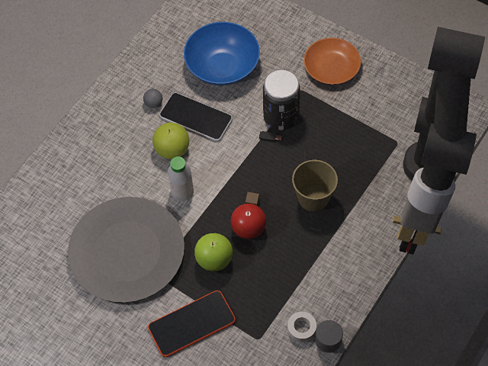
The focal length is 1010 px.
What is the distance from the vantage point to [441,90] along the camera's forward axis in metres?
1.627

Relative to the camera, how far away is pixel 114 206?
6.850 ft

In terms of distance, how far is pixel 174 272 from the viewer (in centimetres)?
200.7

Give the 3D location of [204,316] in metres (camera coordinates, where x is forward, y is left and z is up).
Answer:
(1.972, 0.077, -0.261)

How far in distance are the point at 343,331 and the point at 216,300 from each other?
256mm

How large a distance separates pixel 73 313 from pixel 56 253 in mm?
138

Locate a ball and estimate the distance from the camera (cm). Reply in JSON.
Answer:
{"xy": [152, 98], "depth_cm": 218.8}

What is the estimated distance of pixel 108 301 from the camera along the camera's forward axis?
2.001 m

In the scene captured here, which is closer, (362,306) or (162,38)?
(362,306)

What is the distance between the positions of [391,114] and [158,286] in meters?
0.639

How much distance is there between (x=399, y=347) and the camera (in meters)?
2.601

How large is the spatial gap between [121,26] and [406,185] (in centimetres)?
134.2

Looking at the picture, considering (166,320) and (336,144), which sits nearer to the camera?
(166,320)

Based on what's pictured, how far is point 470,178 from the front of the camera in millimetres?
2838

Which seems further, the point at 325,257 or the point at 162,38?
the point at 162,38

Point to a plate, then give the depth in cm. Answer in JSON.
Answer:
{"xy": [126, 249], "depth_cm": 205.1}

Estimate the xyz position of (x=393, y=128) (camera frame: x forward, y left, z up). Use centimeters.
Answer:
(218.1, -32.3, 11.8)

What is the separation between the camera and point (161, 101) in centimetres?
220.1

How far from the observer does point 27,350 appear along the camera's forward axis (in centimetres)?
195.6
